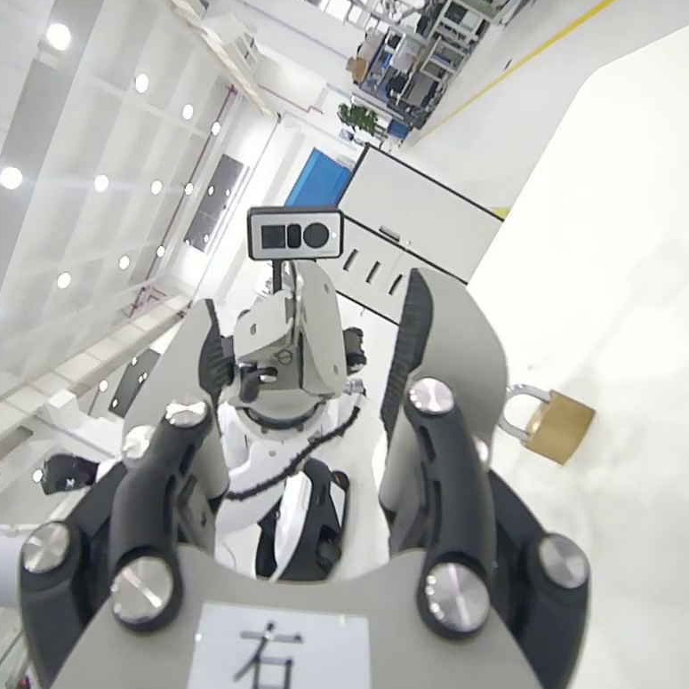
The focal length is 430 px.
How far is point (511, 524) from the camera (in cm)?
8.2
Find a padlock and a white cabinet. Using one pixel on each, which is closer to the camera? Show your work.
Padlock: pixel (557, 426), depth ≈ 29.5 cm
White cabinet: pixel (412, 230), depth ≈ 224.4 cm
Depths: 29.5 < 224.4
Answer: padlock
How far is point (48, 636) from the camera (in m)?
0.065
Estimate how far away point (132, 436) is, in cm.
9.5
